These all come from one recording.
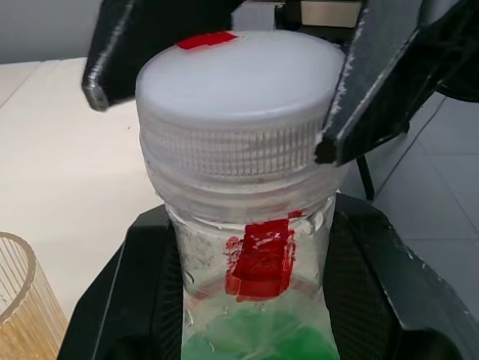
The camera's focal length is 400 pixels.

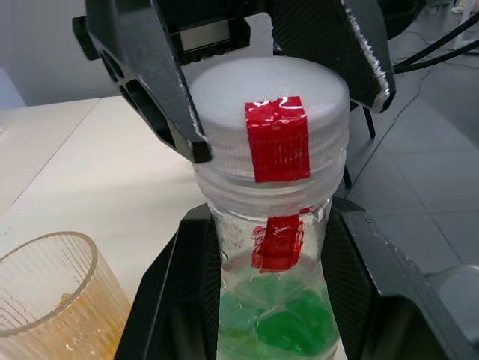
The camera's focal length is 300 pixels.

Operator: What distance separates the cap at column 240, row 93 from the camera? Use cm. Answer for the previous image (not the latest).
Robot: approx. 5.9 centimeters
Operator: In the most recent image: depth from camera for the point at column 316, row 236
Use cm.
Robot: approx. 7.3 centimeters
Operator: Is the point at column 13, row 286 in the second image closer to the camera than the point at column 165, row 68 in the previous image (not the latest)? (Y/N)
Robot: N
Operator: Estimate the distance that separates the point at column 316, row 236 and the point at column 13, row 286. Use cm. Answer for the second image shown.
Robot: approx. 19.6 centimeters
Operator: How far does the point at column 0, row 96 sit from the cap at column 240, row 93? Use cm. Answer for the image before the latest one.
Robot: approx. 59.0 centimeters
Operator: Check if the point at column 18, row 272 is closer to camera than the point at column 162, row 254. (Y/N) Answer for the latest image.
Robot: N
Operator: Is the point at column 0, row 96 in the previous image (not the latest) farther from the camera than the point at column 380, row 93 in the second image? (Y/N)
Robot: Y
